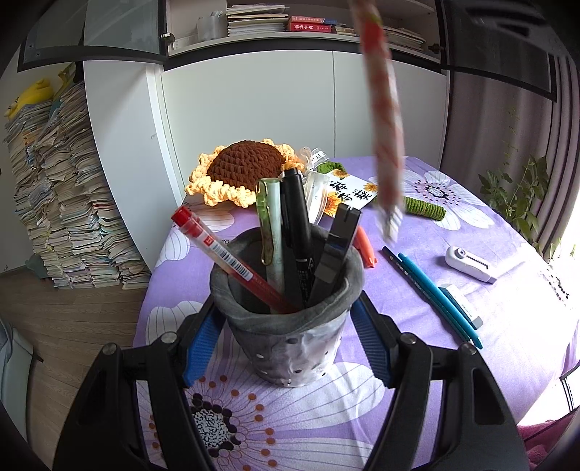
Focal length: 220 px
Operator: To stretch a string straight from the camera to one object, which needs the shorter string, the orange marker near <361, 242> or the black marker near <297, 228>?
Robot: the black marker
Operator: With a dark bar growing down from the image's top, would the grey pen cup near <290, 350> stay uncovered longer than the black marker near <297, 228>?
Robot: yes
